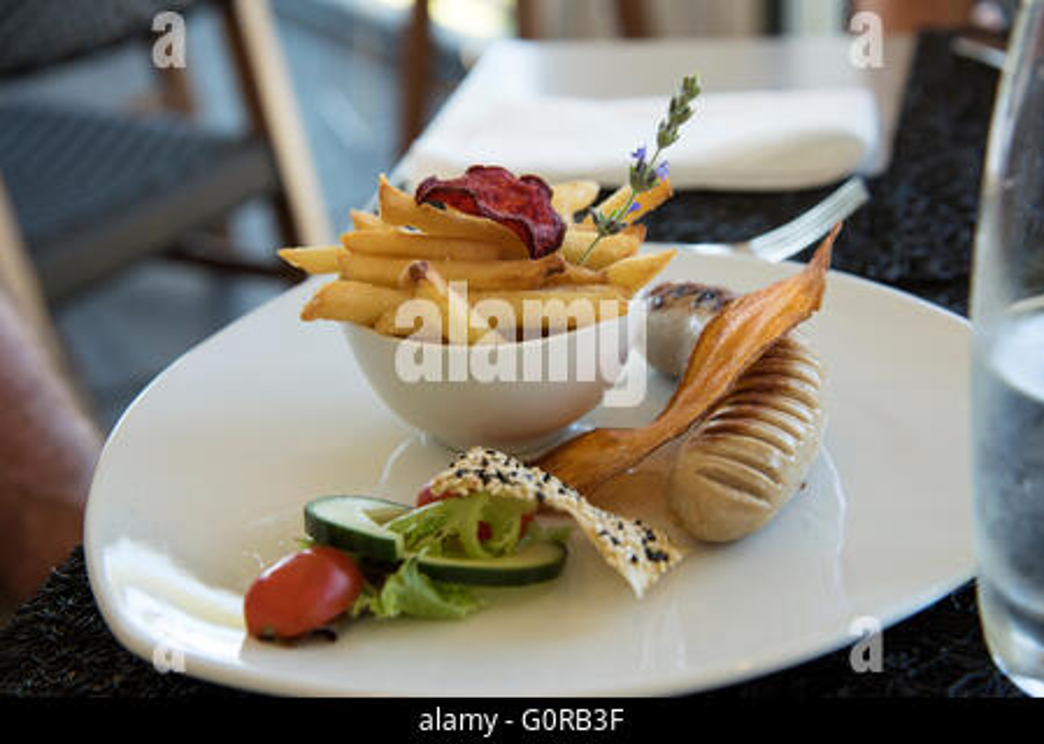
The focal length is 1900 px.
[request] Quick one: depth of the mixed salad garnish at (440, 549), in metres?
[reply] About 0.570 metres
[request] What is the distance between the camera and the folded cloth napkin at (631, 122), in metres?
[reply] About 0.971 metres
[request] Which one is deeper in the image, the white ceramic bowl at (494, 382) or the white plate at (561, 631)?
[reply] The white ceramic bowl
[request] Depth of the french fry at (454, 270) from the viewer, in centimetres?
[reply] About 63.0 centimetres
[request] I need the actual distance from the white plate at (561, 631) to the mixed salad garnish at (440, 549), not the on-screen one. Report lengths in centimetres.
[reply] About 4.6 centimetres
